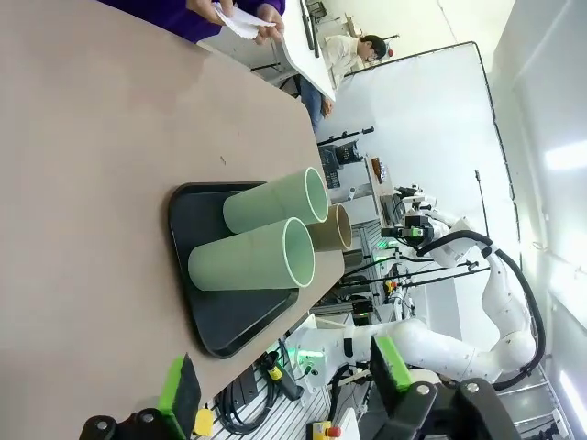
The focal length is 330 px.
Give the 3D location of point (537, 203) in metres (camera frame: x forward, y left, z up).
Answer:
(3.103, -2.833, 0.241)

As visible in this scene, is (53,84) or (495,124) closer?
(53,84)

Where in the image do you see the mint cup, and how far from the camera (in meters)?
(252, 257), 0.387 meters

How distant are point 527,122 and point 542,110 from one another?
0.430 m

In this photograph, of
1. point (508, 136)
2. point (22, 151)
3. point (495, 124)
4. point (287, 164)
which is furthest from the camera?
point (508, 136)

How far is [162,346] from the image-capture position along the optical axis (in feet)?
1.210

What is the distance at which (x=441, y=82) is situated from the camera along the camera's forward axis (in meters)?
2.965

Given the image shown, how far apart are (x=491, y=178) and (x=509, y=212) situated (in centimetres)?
42.0

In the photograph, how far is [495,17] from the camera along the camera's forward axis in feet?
9.338

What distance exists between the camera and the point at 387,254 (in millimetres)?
2475

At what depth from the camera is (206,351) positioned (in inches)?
17.17

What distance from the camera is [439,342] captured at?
796 millimetres

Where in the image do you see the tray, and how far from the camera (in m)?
(198, 206), 0.473 m

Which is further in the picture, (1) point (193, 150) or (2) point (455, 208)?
(2) point (455, 208)

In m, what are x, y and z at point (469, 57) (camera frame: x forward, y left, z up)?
(2.817, -1.850, 1.738)

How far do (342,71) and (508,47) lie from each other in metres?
2.302

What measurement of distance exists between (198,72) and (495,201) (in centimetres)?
337.3

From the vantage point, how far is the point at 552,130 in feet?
8.420

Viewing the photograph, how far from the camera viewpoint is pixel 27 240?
237 mm
